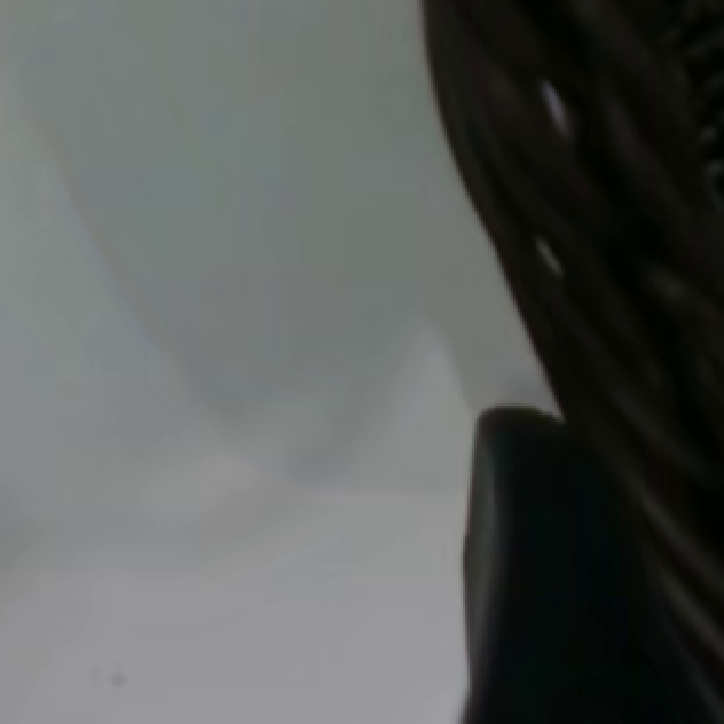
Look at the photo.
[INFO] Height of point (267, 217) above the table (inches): 0.0
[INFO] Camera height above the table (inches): 8.1
